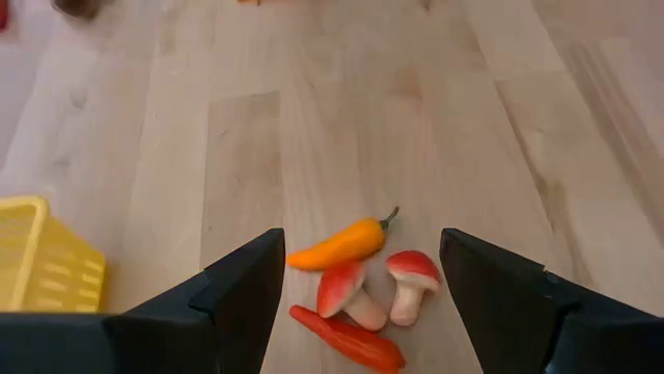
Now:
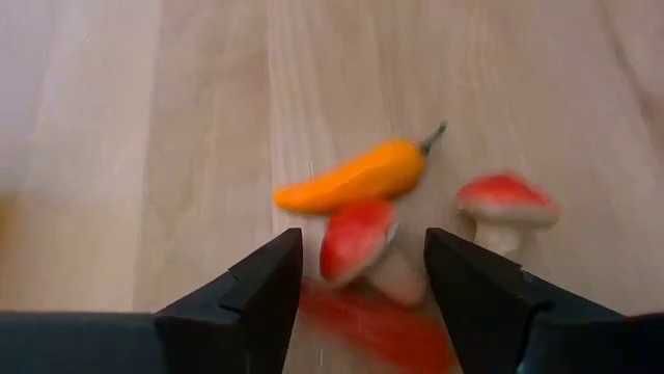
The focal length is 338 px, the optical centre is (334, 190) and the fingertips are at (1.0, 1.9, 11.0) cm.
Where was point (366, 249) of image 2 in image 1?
[343, 293]
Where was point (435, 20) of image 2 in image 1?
[395, 127]
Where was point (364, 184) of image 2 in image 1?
[344, 251]
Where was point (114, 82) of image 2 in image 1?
[177, 181]
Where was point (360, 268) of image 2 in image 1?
[339, 305]
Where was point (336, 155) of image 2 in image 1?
[328, 228]
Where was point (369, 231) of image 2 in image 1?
[345, 282]
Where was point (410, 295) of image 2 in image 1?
[374, 323]
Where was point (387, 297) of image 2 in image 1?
[359, 324]
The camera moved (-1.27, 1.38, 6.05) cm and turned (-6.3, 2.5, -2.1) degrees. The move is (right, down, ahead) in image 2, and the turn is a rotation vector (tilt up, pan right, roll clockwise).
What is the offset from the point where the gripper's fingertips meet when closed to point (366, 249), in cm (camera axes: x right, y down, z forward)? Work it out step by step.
Same point in image 1: (343, 293)
Lens distortion: small
Without the rotation = (343, 293) rotated by (6.3, -2.5, 2.1) degrees = (325, 254)
Disparity in x = 325 − 366 = -41 px
Pixels from centre = 325 − 334 = -9 px
Depth = (focal length × move right − pixels from centre × move ahead) ÷ disparity = (338 × (-1.27) − (-9) × 6.05) ÷ (-41) = (-429.26 − (-54.45)) ÷ (-41) = -374.81 ÷ (-41) = 9.1 cm
Right of the camera = (x − centre x) × depth ÷ focal length = (366 − 334) × 9.1 ÷ 338 = 0.9 cm
Down from the camera = (y − centre y) × depth ÷ focal length = (249 − 190) × 9.1 ÷ 338 = 1.6 cm
Offset = (right, down, depth) − fingertips = (0.9, 1.6, 9.1) − (1.0, 1.9, 11.0) = (-0.1, -0.3, -1.9) cm
Between the fingers? yes
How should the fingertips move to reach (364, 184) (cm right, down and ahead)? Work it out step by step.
Same point in image 1: (344, 251)
Lens distortion: small
Without the rotation = (344, 251) rotated by (6.3, -2.5, 2.1) degrees = (328, 213)
Disparity in x = 328 − 364 = -36 px
Pixels from centre = 328 − 334 = -6 px
Depth = (focal length × move right − pixels from centre × move ahead) ÷ disparity = (338 × (-1.27) − (-6) × 6.05) ÷ (-36) = (-429.26 − (-36.3)) ÷ (-36) = -392.96 ÷ (-36) = 10.9 cm
Right of the camera = (x − centre x) × depth ÷ focal length = (364 − 334) × 10.9 ÷ 338 = 1.0 cm
Down from the camera = (y − centre y) × depth ÷ focal length = (184 − 190) × 10.9 ÷ 338 = -0.2 cm
Offset = (right, down, depth) − fingertips = (1.0, -0.2, 10.9) − (1.0, 1.9, 11.0) = (0.0, -2.1, -0.1) cm
Between the fingers? no
